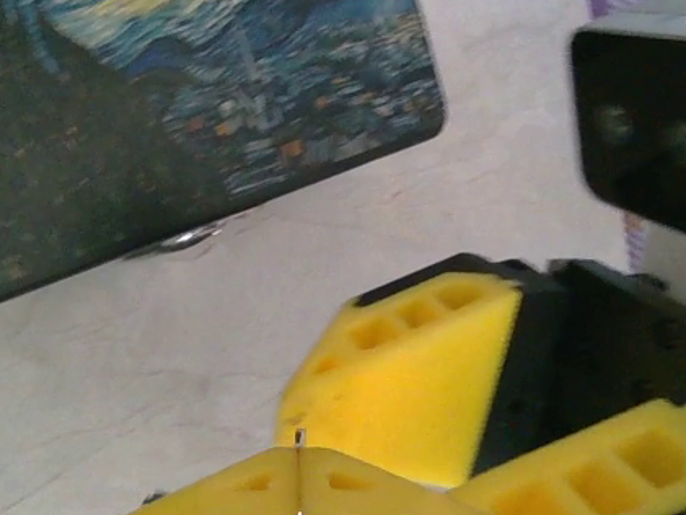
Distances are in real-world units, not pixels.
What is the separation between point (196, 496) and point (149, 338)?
0.706 feet

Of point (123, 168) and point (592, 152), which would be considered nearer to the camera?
point (592, 152)

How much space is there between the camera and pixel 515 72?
50.0 centimetres

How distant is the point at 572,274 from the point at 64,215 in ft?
0.44

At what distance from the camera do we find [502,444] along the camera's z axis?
0.17 meters

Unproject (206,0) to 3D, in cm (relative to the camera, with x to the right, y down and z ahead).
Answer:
(-4.6, -8.5, 20.7)

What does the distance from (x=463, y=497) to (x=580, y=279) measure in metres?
0.08

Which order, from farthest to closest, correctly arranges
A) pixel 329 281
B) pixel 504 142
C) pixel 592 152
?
pixel 504 142, pixel 329 281, pixel 592 152

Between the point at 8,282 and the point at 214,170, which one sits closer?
the point at 8,282

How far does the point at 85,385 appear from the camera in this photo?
10.15 inches

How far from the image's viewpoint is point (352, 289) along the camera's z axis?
36.6 centimetres

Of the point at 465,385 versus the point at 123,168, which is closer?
the point at 465,385

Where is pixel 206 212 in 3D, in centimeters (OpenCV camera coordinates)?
(-4.4, -1.4, 20.3)

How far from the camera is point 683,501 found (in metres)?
0.10

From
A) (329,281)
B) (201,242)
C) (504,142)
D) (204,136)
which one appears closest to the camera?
(204,136)

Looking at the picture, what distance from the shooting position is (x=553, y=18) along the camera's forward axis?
1.796 ft

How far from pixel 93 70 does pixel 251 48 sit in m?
0.06

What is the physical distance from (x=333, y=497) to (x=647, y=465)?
0.06m

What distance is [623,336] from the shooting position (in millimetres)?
152

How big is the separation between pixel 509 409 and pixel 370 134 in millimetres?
131

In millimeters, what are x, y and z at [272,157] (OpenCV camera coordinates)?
(-25, -35, 223)

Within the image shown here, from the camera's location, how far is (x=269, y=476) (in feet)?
0.27

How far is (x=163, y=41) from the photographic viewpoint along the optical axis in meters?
0.20
